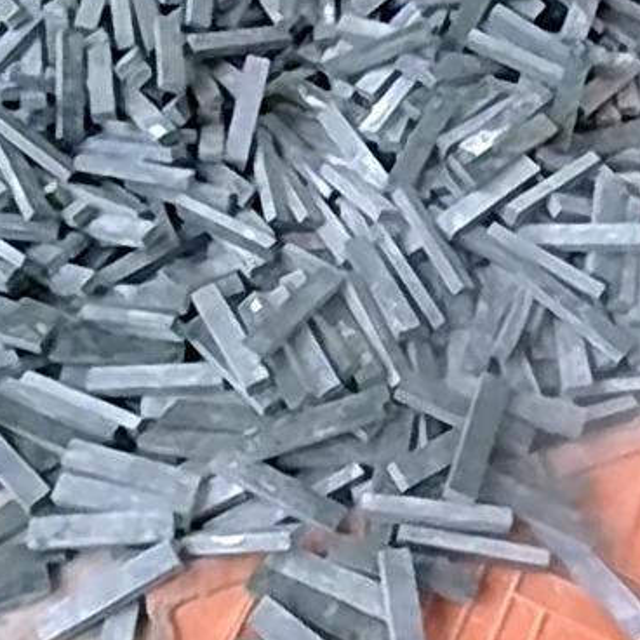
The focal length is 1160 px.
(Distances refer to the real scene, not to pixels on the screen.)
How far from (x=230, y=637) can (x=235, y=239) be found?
0.623 ft

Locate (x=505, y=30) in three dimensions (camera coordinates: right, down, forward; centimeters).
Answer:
(10.0, -15.6, 61.3)

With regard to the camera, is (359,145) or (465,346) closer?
(465,346)

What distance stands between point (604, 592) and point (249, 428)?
0.16m

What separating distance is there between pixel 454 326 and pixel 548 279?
5.1 centimetres

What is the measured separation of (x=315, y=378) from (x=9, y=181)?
0.19 meters

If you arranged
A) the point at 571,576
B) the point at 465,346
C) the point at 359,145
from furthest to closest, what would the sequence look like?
1. the point at 359,145
2. the point at 465,346
3. the point at 571,576

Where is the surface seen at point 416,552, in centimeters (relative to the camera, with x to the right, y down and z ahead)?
(4.0, 9.4, 48.8)

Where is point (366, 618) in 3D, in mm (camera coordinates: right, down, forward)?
(19, 118, 480)

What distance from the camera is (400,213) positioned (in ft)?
1.86

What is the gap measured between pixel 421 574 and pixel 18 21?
38.4cm

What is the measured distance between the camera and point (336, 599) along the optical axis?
0.48 m

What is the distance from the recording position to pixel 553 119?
1.940 ft

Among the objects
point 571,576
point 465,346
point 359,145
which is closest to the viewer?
point 571,576

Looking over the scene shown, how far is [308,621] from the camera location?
47.8cm

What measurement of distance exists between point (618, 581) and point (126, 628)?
199 millimetres

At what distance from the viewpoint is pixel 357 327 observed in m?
0.54

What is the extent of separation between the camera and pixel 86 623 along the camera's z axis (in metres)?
0.48

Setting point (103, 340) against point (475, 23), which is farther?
point (475, 23)

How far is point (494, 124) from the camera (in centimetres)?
59.2

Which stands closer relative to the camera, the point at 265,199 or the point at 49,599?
the point at 49,599

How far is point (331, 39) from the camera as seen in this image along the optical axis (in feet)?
2.10

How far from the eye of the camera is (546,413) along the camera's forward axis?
0.51 meters
